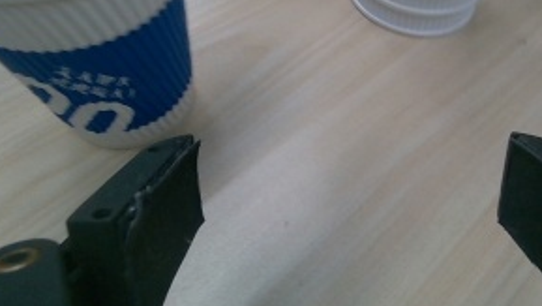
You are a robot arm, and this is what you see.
What's the straight distance from the spot at pixel x=424, y=8 over to the spot at pixel x=30, y=126? (in centimetres)

19.9 centimetres

i need the depth for the spot at pixel x=2, y=47
(in centimetres)

12.6 centimetres

Who's closer to the camera, the spot at pixel x=531, y=275 or the spot at pixel x=30, y=126?

the spot at pixel x=531, y=275

Which is the more faraway one, the spot at pixel x=79, y=188 or the spot at pixel x=417, y=32?

the spot at pixel x=417, y=32

Can you tell how far the spot at pixel x=424, y=8 is from the camera? (in centimetres)

20.4 centimetres

please estimate depth for the spot at pixel x=10, y=186
(in centimetres)

17.9 centimetres

